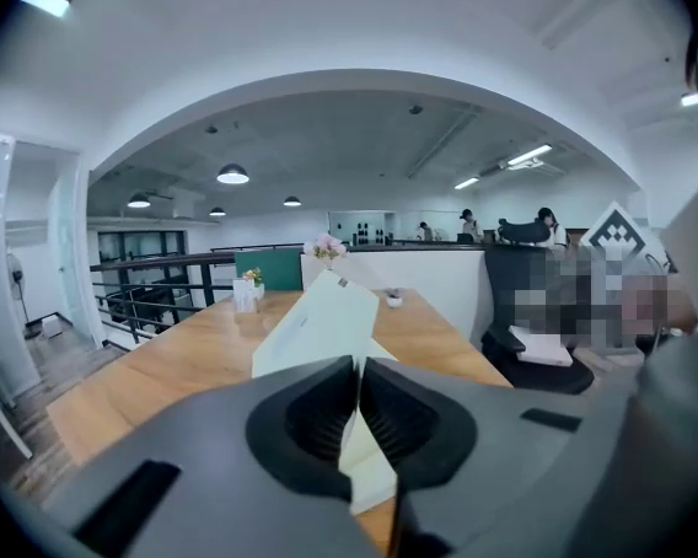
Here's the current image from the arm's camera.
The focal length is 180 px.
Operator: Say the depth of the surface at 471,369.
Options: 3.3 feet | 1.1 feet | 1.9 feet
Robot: 1.1 feet
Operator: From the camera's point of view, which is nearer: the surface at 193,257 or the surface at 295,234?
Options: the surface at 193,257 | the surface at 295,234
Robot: the surface at 193,257
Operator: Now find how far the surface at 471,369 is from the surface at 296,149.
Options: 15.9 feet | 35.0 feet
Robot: 15.9 feet
